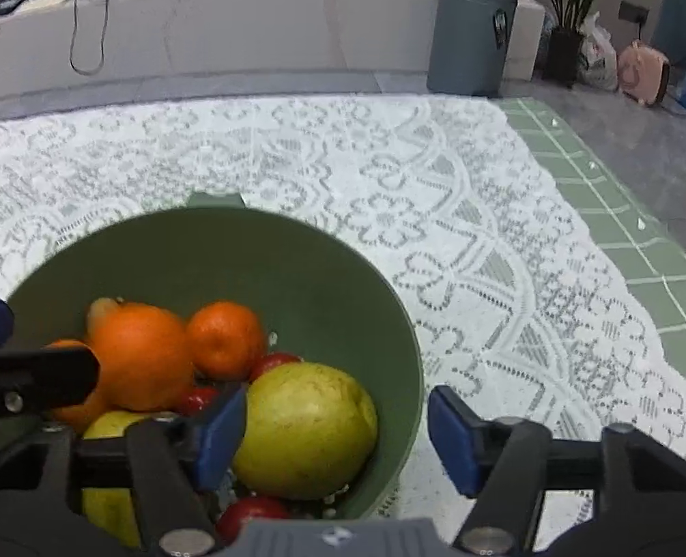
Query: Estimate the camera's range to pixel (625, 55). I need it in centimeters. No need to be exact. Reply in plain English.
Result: Pixel (625, 55) lies at roughly 175 cm from the camera.
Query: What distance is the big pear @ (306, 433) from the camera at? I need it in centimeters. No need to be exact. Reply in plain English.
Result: The range from the camera to the big pear @ (306, 433) is 20 cm.
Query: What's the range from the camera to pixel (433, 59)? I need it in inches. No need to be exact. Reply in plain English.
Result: The estimated depth of pixel (433, 59) from the camera is 62 in.
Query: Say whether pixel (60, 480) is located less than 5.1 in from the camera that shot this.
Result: Yep
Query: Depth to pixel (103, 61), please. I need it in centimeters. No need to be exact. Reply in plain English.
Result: Along the camera's viewing axis, pixel (103, 61) is 152 cm out.
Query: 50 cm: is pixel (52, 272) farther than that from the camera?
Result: Nope
